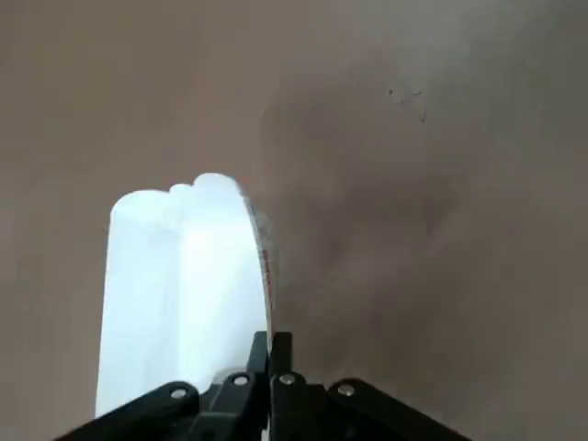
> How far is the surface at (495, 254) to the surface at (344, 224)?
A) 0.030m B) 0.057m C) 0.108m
C
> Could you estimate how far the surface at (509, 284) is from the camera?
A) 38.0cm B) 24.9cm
B
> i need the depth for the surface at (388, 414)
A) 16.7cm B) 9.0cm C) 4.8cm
B
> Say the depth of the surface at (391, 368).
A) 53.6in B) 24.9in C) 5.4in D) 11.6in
D
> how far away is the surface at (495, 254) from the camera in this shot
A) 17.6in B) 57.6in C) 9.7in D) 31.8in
C
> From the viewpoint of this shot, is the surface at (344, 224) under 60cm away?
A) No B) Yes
B
